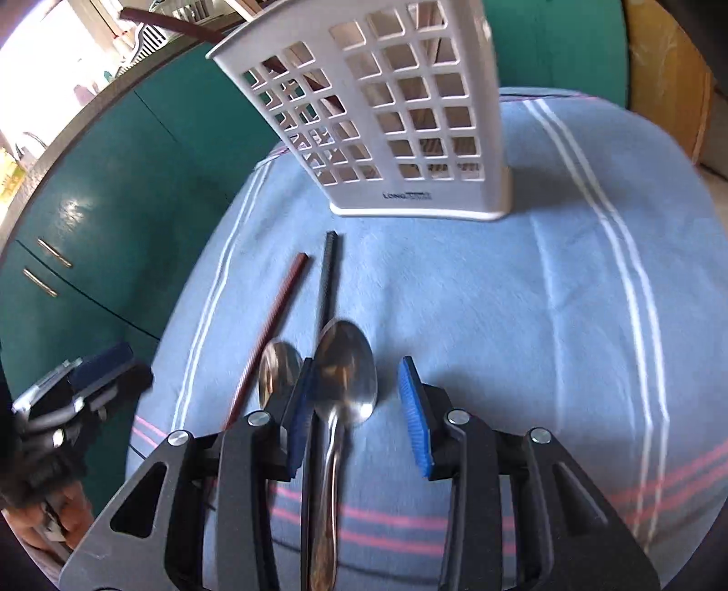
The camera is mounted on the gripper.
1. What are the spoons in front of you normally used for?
They are normally used for eating, stirring or serving food.
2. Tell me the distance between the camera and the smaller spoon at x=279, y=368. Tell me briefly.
The smaller spoon at x=279, y=368 sits 14.1 centimeters from the camera.
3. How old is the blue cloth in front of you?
Can't tell from the photo.
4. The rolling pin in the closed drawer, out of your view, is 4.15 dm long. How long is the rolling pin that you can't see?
The rolling pin is 4.15 dm long.
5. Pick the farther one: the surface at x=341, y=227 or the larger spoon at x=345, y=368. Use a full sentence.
Of the surface at x=341, y=227 and the larger spoon at x=345, y=368, the one with the larger depth is the surface at x=341, y=227.
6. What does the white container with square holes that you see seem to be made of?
It seems to be made of plastic.
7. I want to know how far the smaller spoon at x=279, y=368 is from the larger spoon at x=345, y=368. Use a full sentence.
A straight line from the smaller spoon at x=279, y=368 to the larger spoon at x=345, y=368 would be 3.8 centimeters long.
